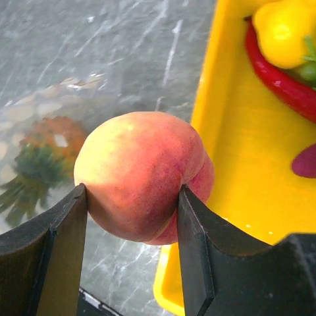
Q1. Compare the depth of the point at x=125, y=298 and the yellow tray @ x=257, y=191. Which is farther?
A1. point at x=125, y=298

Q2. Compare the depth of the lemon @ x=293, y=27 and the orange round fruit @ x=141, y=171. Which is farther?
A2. lemon

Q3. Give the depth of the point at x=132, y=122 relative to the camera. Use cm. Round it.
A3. 14

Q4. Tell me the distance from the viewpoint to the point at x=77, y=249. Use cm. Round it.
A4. 11

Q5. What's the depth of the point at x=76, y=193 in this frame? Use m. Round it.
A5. 0.13

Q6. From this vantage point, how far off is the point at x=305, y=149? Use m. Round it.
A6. 0.30

